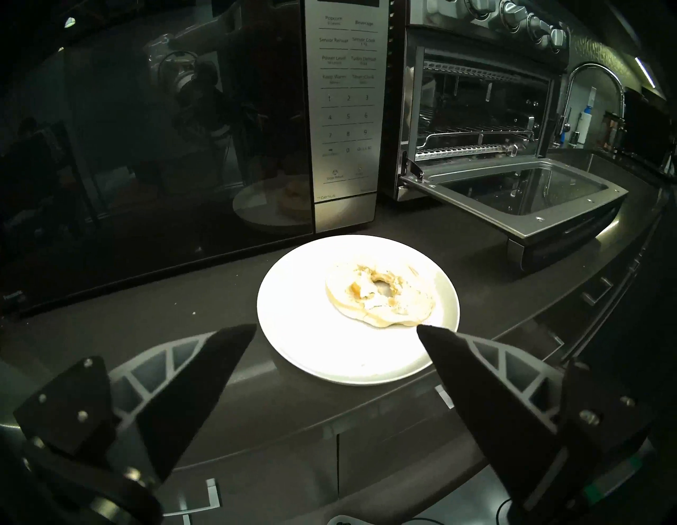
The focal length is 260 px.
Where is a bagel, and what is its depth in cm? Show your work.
Position in the image: (356, 290)
Endpoints: (326, 287), (434, 301)
Apparent size = sqrt((434 - 326)**2 + (301 - 287)**2) = 109 px
Physical size ~ 10.2 cm
Distance from the camera = focal length * physical size / apparent size = 260 * 10.2 / 109 = 24.3 cm
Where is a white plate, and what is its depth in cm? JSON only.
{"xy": [339, 349], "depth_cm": 21.0}
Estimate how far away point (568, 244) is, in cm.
29.0
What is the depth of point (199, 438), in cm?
15.5
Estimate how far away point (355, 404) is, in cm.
17.8
